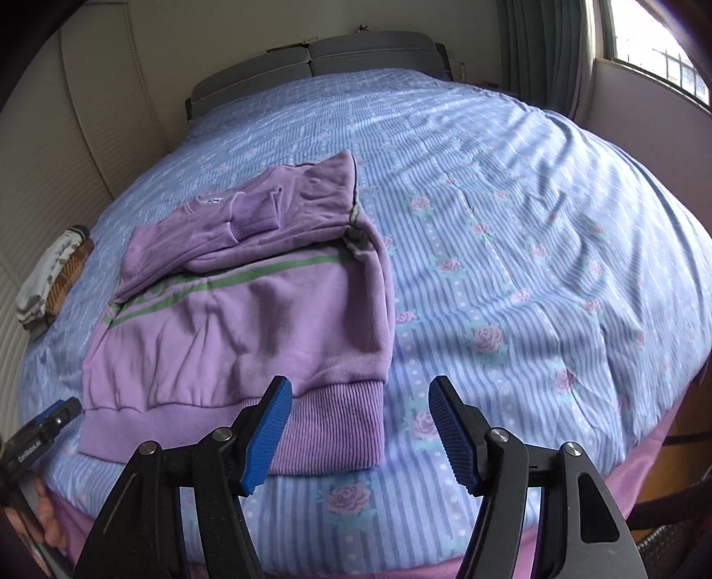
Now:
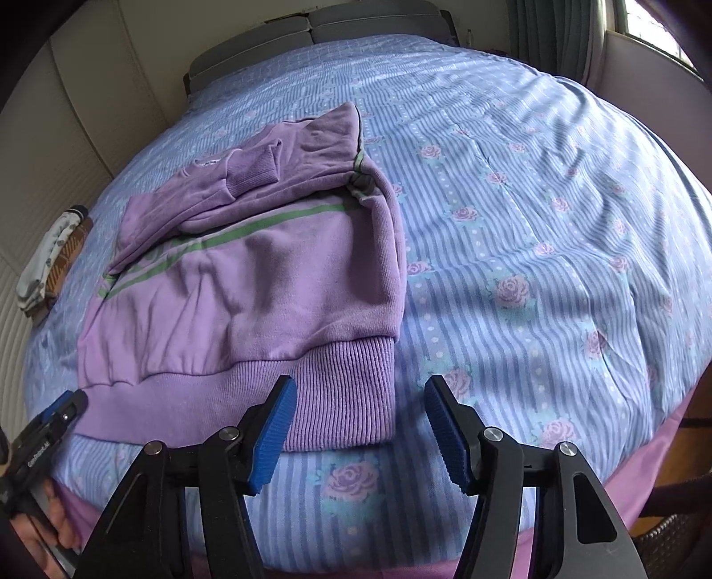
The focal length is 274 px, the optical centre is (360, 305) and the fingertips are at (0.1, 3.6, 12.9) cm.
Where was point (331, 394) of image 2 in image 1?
[329, 427]
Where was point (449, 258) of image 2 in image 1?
[433, 308]
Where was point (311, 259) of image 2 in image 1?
[311, 309]
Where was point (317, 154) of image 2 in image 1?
[315, 204]
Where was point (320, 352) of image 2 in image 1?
[320, 392]
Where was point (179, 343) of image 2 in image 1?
[188, 377]
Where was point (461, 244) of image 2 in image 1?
[444, 295]
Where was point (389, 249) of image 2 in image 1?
[380, 303]
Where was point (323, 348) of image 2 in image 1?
[322, 388]
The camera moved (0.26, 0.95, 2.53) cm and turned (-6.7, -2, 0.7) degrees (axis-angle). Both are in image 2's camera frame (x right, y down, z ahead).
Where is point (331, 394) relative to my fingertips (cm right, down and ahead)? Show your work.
Same point in image 1: (329, 427)
Lens distortion: too large to triangulate
Estimated depth ~ 12.4 cm
Right of the camera = (x - centre x) * depth / focal length = (331 - 360) * 12.4 / 274 = -1.3 cm
Down from the camera = (y - centre y) * depth / focal length = (394 - 305) * 12.4 / 274 = 4.0 cm
Offset = (right, down, depth) - fingertips = (-1.3, 4.0, 12.4) - (0.1, 3.6, 12.9) = (-1.4, 0.4, -0.5) cm
If I closed now, would that point be between the fingertips? yes
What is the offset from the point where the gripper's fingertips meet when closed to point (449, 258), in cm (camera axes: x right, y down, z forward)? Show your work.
Same point in image 1: (433, 308)
Lens distortion: too large to triangulate
Estimated depth ~ 17.6 cm
Right of the camera ~ 6.0 cm
Down from the camera ~ -3.2 cm
Offset = (right, down, depth) - fingertips = (6.0, -3.2, 17.6) - (0.1, 3.6, 12.9) = (5.9, -6.8, 4.7) cm
If I closed now, would that point be between the fingertips? no
